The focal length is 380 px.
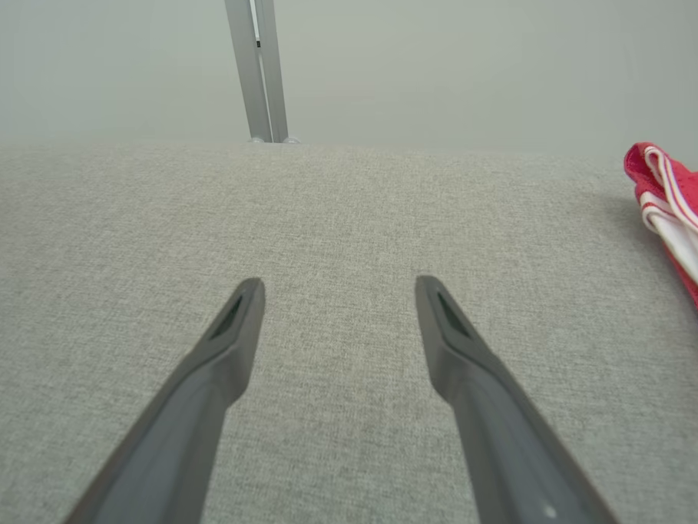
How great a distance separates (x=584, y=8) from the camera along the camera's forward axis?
0.526 meters

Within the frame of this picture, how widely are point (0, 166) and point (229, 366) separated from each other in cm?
41.8

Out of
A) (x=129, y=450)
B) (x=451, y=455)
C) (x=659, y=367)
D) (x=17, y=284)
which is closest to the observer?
(x=129, y=450)

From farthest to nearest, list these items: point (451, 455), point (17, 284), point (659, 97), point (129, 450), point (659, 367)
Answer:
point (659, 97)
point (17, 284)
point (659, 367)
point (451, 455)
point (129, 450)

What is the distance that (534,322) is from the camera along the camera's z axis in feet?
0.589

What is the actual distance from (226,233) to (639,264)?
0.234 meters

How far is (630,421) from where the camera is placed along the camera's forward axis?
0.145 meters

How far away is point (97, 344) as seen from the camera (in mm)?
169

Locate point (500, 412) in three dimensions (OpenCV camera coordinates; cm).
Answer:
(2.7, 2.7, 7.0)

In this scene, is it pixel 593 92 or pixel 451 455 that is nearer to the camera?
pixel 451 455

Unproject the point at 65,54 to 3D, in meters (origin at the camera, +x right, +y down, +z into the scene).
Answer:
(-0.522, -0.383, 0.651)

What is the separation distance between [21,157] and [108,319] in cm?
30.9

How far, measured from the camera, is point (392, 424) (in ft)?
0.470

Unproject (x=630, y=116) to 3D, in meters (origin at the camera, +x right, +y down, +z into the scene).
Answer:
(0.437, -0.226, 0.603)

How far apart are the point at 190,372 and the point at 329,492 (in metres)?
0.079

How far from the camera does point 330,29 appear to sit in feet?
1.908

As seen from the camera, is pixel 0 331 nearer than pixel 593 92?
Yes

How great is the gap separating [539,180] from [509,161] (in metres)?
0.038

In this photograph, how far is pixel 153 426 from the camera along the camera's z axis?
0.206ft

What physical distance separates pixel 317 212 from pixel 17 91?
33.66 inches

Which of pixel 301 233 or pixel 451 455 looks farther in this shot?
pixel 301 233

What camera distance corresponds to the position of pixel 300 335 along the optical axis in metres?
0.173

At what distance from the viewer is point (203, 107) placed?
68.5cm
